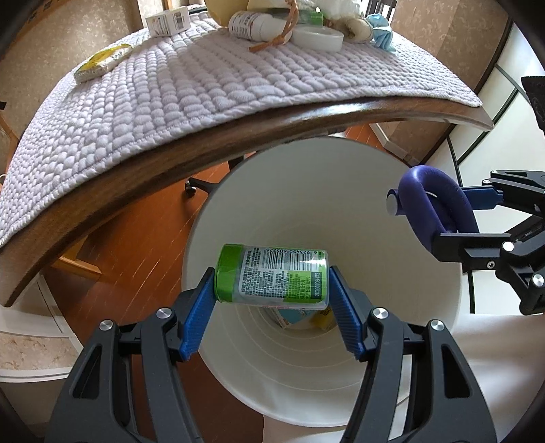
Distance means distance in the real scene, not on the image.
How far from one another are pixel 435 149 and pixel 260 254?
1331mm

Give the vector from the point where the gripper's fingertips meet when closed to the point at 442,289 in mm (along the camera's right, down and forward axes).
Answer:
(188, 37, 31)

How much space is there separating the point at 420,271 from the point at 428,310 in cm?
4.8

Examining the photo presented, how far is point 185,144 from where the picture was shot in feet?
0.296

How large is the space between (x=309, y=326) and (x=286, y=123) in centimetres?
34.4

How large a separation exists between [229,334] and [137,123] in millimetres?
188

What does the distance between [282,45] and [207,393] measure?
3.593ft

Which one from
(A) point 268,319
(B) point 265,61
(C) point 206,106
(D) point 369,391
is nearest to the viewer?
(D) point 369,391

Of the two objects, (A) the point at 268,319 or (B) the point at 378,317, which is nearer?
(B) the point at 378,317

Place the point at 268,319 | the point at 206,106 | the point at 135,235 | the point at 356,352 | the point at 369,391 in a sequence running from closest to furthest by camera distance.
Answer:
the point at 369,391 < the point at 356,352 < the point at 206,106 < the point at 268,319 < the point at 135,235

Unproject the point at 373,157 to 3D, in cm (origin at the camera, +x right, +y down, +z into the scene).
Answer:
(10.0, -6.4, 17.9)

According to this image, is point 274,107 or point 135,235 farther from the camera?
point 135,235

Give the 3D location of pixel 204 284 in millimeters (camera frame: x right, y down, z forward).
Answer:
(-32, 30, 97)

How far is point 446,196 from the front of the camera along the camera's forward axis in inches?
3.88

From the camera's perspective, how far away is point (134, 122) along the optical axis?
0.301ft

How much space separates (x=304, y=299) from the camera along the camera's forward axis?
0.097 m

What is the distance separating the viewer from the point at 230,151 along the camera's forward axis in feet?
0.311

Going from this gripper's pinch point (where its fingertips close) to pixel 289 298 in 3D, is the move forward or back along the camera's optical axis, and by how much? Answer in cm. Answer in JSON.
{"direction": "back", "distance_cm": 3.3}

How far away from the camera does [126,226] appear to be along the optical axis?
90.6 centimetres

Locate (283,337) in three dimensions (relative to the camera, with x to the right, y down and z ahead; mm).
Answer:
(21, 181, 298)

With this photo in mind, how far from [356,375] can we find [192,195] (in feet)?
3.293

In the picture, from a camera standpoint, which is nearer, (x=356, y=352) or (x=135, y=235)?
(x=356, y=352)

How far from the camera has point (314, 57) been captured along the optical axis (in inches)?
4.91

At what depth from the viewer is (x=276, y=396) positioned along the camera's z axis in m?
0.137

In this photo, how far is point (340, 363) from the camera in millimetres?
212

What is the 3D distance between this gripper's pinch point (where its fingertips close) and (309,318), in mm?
260

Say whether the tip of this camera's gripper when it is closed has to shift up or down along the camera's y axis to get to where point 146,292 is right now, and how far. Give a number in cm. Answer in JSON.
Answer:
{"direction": "down", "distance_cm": 28.2}
